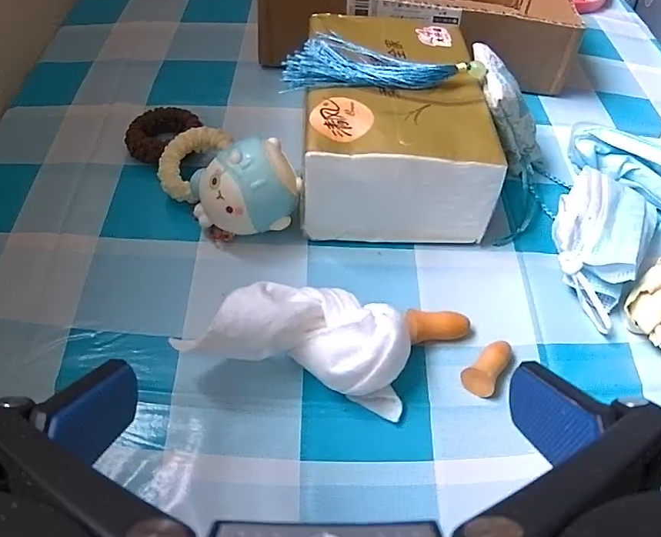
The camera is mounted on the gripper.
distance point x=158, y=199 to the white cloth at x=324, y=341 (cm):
13.8
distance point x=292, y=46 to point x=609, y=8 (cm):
37.8
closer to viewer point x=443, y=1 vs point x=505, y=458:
point x=505, y=458
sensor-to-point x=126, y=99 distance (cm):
35.8
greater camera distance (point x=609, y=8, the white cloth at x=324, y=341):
point x=609, y=8
